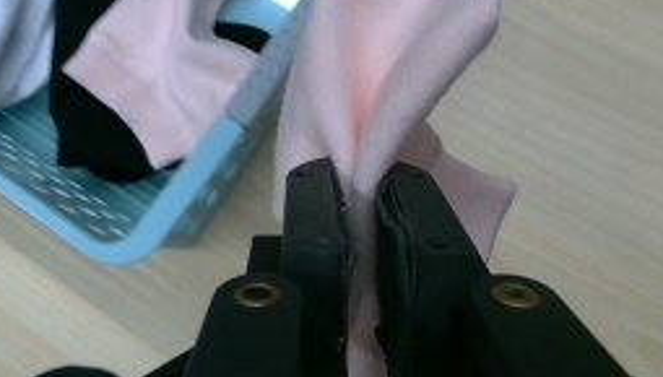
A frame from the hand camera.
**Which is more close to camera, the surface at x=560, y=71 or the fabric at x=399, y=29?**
The fabric at x=399, y=29

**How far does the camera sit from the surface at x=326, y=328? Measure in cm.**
About 8.0 centimetres

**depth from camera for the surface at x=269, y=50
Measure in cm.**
About 19.7 centimetres

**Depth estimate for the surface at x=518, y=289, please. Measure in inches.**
About 2.9 inches

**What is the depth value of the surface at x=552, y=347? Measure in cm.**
About 6.2 centimetres

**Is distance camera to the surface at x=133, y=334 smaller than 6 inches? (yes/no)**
No

